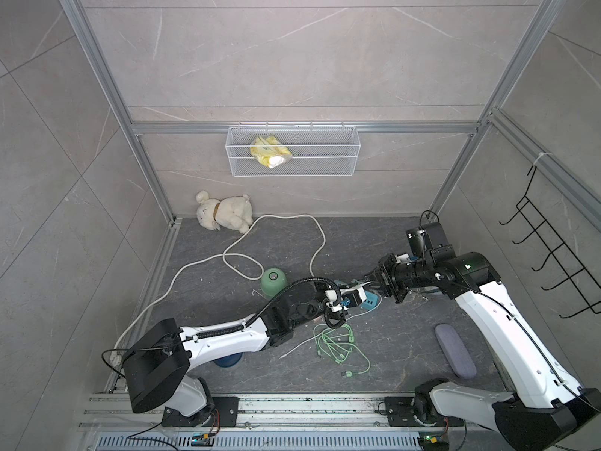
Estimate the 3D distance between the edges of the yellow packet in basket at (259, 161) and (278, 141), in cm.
10.1
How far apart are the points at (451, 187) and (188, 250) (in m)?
1.10
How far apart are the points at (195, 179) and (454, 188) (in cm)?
106.0
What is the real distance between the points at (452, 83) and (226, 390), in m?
1.15
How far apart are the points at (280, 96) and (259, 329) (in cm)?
71.1
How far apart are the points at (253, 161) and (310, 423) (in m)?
0.79
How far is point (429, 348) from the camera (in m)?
0.87
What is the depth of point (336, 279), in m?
1.01
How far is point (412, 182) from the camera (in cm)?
113.5
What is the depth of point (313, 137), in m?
0.95
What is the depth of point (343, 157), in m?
0.90
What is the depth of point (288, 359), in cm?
84.5
